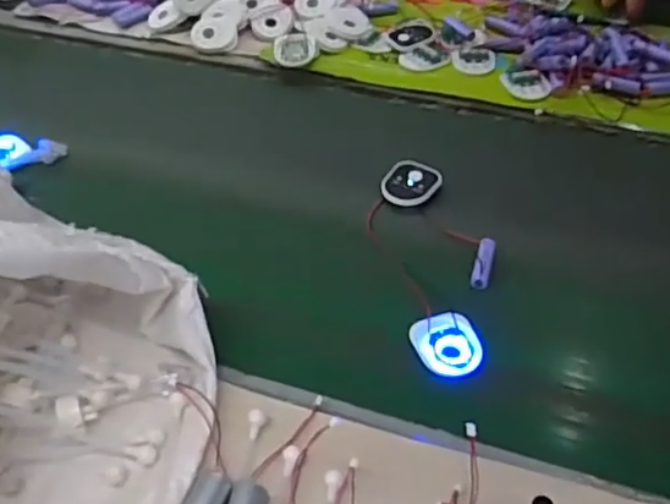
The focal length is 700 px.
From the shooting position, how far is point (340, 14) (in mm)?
902

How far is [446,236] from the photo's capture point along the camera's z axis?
641 mm

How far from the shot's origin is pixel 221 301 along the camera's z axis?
0.676 metres

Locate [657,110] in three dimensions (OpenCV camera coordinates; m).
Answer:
(0.349, -0.153, 0.764)

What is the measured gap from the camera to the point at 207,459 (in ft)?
1.570

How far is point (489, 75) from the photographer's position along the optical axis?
32.67 inches

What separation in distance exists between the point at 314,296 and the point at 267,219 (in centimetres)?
9.1

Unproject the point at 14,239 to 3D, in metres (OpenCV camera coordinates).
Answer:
(-0.191, -0.008, 0.419)

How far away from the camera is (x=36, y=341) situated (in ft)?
1.756

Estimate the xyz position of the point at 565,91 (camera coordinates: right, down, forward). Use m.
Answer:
(0.258, -0.180, 0.790)

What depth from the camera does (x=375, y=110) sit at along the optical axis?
0.808m

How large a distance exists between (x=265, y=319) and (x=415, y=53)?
0.394 metres

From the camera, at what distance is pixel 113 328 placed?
22.55 inches

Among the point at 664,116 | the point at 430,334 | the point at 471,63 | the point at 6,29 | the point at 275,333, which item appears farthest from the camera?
the point at 6,29

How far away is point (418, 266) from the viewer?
634 mm

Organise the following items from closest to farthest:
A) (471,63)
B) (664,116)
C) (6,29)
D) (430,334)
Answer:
1. (430,334)
2. (664,116)
3. (471,63)
4. (6,29)

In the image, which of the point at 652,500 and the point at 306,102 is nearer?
the point at 652,500

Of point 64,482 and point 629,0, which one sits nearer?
point 64,482

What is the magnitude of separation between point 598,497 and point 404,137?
0.424 metres

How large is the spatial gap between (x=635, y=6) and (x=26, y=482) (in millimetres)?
856

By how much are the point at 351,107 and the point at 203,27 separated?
0.243m

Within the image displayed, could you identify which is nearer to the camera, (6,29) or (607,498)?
(607,498)

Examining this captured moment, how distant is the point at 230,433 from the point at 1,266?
0.646 ft
